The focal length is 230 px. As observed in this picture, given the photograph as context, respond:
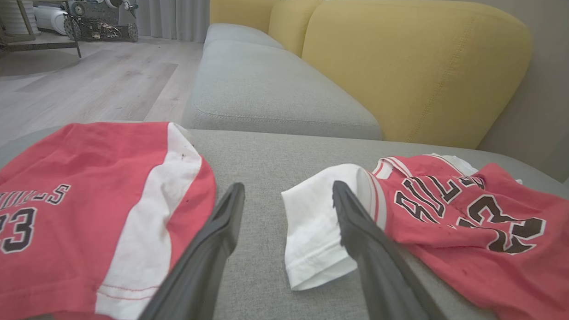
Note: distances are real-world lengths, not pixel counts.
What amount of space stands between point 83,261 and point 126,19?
3.408 m

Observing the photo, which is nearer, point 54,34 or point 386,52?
point 386,52

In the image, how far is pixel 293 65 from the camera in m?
0.988

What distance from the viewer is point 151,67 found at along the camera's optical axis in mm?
1892

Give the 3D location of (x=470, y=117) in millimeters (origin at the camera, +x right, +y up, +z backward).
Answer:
(533, 121, -628)

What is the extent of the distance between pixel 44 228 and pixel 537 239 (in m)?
0.438

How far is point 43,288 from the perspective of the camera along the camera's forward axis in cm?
12.1

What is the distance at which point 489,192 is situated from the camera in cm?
26.8

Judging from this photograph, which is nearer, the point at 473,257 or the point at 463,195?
the point at 473,257

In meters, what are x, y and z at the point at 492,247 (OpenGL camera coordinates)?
(0.221, -0.093, -0.224)

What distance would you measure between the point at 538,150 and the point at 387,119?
1.363ft

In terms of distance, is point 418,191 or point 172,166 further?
point 418,191

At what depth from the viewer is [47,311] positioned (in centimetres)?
11.8

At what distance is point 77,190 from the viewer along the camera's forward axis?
17.1cm

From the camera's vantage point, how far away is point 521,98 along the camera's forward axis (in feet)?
2.056

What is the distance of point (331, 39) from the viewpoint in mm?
1097

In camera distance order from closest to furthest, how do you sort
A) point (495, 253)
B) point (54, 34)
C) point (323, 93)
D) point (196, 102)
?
point (495, 253), point (196, 102), point (323, 93), point (54, 34)

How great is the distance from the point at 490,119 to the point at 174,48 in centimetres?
301.4

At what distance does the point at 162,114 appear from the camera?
120.0 centimetres

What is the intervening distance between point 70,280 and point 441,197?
1.160 feet

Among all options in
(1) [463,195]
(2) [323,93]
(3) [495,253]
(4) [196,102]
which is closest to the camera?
(3) [495,253]

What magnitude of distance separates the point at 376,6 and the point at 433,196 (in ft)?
2.785

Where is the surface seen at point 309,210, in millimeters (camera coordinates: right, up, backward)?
(22, -44, -194)
